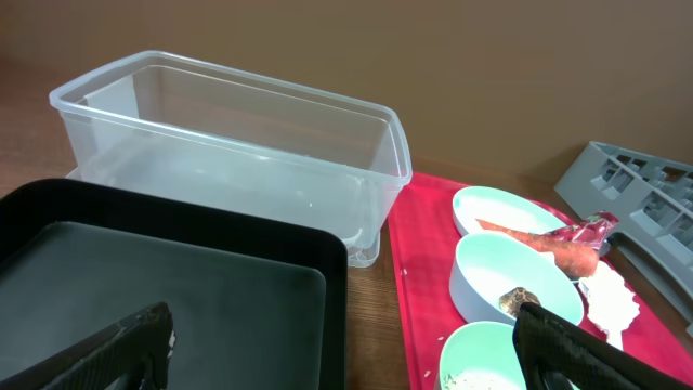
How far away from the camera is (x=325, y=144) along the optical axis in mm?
483

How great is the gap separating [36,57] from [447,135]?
2.240 feet

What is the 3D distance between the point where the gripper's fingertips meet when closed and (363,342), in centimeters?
20.8

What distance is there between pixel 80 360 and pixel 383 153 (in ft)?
1.294

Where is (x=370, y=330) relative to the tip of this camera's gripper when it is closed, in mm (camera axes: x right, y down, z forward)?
(21, 80, 201)

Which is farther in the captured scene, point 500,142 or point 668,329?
point 500,142

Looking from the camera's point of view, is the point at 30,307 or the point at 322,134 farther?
the point at 322,134

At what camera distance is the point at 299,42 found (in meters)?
0.536

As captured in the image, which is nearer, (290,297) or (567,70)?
(290,297)

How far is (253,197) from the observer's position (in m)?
0.321

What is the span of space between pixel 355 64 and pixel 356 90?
4.1 cm

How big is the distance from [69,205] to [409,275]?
0.319 metres

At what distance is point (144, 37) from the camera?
53.4cm

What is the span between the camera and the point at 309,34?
0.529m

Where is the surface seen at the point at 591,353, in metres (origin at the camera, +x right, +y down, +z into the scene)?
(0.047, 0.030, 0.067)

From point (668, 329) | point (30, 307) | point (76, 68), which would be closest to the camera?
point (30, 307)

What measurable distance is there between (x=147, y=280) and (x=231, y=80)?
262 mm

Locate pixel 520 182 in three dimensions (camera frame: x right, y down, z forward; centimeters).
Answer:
(31.3, -2.4, 63.3)

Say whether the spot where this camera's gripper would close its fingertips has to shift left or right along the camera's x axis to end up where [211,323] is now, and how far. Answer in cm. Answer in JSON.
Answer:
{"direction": "left", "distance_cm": 10.2}

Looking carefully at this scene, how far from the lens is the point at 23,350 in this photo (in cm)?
22.0

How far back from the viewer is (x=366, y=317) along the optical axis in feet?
1.003

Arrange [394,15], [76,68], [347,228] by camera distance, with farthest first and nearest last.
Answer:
[76,68] → [394,15] → [347,228]

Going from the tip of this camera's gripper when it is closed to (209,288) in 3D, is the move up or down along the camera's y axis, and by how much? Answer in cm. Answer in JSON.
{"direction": "down", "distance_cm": 4.3}

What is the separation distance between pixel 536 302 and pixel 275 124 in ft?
1.189

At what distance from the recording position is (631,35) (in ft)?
1.712

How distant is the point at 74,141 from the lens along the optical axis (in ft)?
0.980

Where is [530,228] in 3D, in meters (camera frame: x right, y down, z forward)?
(0.255, 0.045, 0.487)
